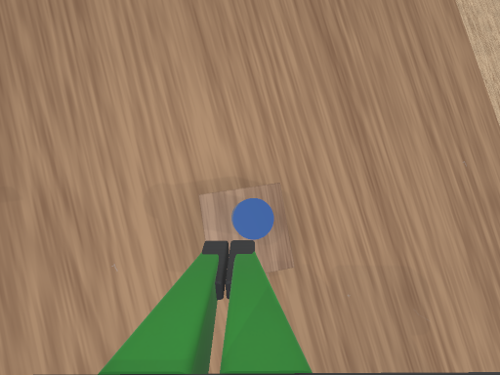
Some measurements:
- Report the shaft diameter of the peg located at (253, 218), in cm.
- 2.6 cm
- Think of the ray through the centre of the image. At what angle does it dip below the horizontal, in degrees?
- 81 degrees
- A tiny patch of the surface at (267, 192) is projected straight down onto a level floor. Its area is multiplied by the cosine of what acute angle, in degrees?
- 0 degrees
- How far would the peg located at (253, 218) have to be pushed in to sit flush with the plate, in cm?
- 1.8 cm
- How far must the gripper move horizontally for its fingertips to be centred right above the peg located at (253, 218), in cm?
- 2.0 cm
